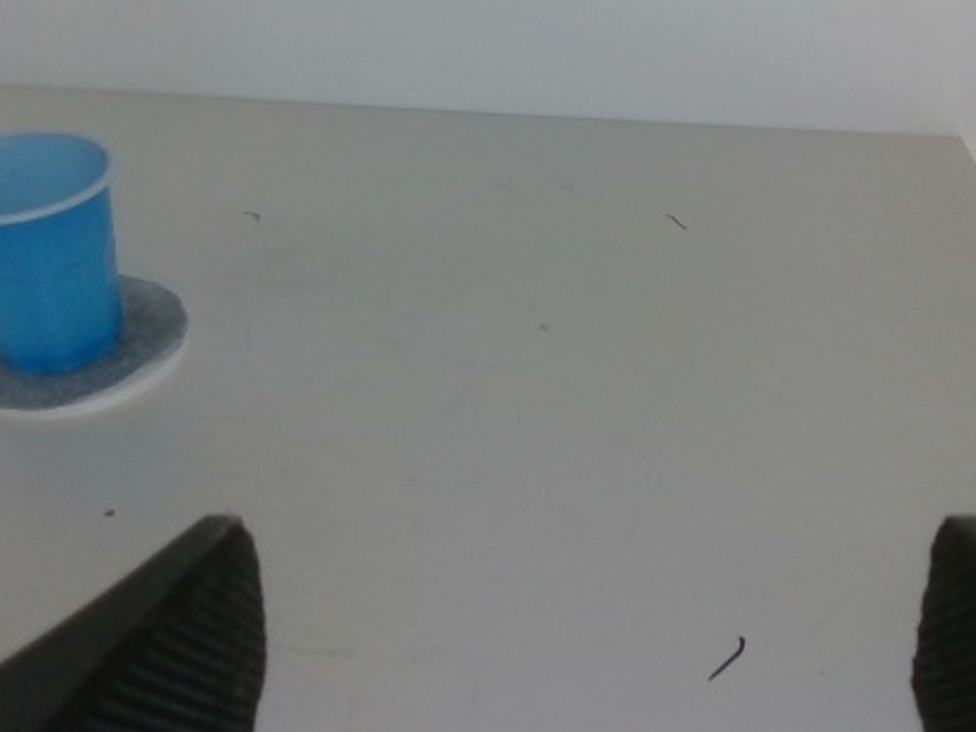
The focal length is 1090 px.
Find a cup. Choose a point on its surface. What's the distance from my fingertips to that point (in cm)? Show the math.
Where the fingertips would meet: at (593, 598), depth ≈ 11.9 cm
Cup: at (8, 193), depth ≈ 41.1 cm
Ahead = object depth − fingertip depth = 41.1 − 11.9 = 29.2 cm
Right of the fingertips ≈ -20.2 cm
Down from the fingertips ≈ -7.4 cm
Distance = √(ahead² + right² + down²) = √(29.2² + (-20.2)² + (-7.4)²) = 36.3 cm
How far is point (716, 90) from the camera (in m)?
0.63
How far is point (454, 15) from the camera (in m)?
0.61
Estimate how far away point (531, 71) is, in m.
0.63
